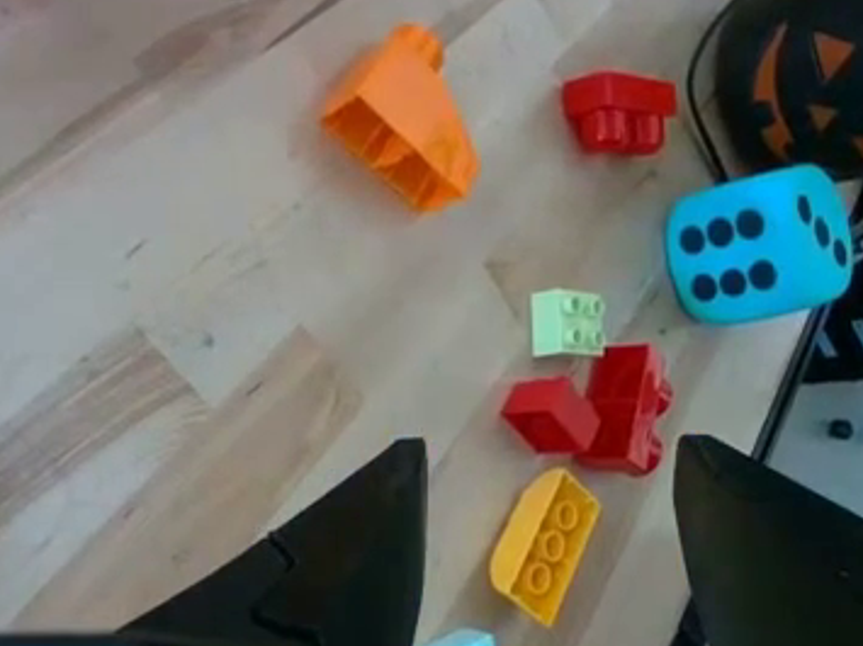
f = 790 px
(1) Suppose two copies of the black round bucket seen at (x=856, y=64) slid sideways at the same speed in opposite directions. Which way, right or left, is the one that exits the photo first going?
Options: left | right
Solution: right
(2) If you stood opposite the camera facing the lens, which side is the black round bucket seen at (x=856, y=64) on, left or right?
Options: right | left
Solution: left
